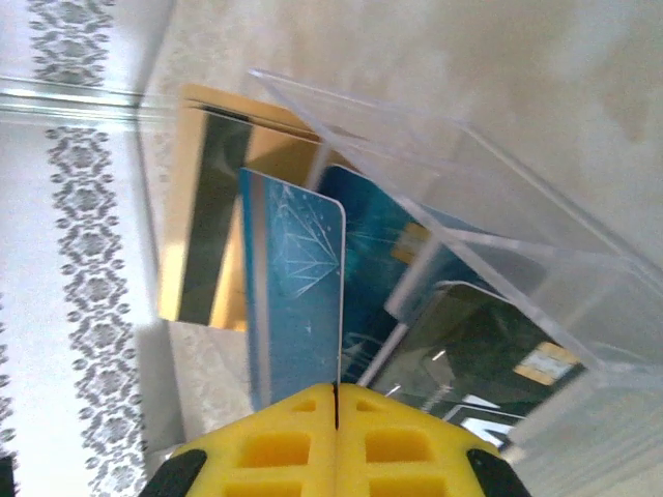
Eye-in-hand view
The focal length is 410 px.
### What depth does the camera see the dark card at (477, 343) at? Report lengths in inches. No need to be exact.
The camera is 3 in from the dark card at (477, 343).

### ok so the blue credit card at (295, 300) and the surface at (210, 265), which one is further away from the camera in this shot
The surface at (210, 265) sits farther back.

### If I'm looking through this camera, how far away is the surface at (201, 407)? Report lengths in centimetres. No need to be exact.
I'd estimate 42 cm.

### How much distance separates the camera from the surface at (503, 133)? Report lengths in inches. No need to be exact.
Maybe 5 in.

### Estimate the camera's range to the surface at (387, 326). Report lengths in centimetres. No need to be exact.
Roughly 10 cm from the viewpoint.

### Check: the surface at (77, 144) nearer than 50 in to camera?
yes

